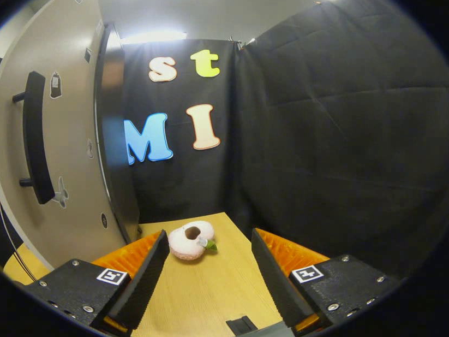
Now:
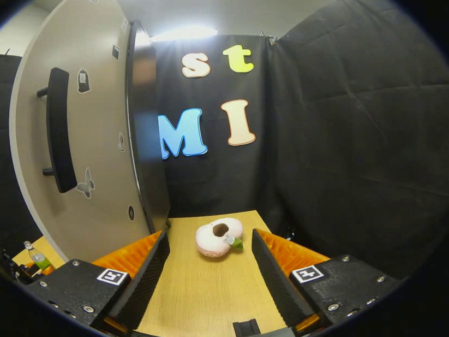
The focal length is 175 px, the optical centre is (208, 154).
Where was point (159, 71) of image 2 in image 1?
[126, 75]
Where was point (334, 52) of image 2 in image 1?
[301, 58]
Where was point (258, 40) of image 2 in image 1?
[226, 44]
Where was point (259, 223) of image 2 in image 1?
[229, 224]
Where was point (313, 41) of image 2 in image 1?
[282, 47]
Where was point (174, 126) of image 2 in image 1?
[139, 131]
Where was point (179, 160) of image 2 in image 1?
[145, 165]
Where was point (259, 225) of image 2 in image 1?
[229, 226]
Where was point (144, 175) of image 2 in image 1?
[113, 182]
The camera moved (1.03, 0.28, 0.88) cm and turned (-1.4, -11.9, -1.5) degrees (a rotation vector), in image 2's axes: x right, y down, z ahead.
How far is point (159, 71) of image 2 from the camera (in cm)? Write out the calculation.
In image 1: (126, 75)
Lens distortion: too large to triangulate
Depth ≈ 102.2 cm
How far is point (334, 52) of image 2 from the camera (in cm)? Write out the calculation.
In image 1: (301, 58)
Lens distortion: too large to triangulate
Depth ≈ 52.5 cm
